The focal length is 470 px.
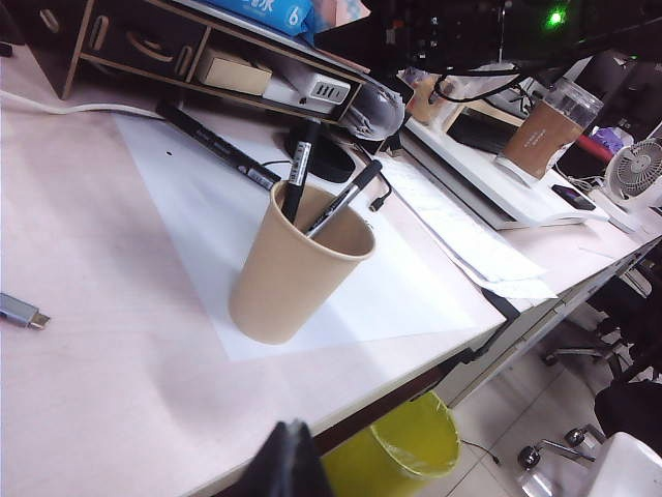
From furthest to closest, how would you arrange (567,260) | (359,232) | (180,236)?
(567,260) → (180,236) → (359,232)

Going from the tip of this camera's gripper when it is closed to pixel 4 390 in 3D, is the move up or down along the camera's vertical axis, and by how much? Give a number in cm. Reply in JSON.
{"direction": "down", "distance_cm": 2.6}

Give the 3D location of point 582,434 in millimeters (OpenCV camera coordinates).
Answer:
(993, 755, 1930)

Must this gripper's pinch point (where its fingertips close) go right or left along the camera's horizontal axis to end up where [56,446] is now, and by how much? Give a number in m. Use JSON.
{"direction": "left", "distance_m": 0.115}

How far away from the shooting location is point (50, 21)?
40.6 cm

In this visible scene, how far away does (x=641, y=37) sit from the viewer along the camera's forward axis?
321mm

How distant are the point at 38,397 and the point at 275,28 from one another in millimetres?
432

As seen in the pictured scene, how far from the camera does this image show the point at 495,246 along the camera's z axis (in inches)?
29.30

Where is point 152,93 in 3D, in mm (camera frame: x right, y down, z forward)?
(-205, -170, 516)

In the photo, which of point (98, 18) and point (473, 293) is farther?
point (473, 293)

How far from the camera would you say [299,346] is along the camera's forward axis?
334mm

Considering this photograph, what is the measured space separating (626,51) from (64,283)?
15.57 inches

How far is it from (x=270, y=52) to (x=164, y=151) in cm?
22.6

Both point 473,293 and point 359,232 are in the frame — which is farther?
point 473,293

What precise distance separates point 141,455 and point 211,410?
45mm

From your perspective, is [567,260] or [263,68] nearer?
[263,68]

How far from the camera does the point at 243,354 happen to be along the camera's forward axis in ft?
0.99

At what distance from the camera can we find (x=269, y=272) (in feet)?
0.93

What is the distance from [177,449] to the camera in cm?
23.3

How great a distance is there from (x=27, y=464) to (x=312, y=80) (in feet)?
1.65

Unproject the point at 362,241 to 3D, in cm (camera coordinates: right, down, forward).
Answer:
(1.5, -0.5, 31.3)

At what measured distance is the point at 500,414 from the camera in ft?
6.04

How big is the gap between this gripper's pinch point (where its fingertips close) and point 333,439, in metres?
0.27

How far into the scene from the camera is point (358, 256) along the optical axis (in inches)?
10.97

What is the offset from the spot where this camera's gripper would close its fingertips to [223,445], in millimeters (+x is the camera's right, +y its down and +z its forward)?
(-51, 65, 152)

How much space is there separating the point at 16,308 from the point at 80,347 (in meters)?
0.04

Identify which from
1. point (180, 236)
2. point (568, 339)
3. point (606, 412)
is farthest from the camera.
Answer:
point (568, 339)
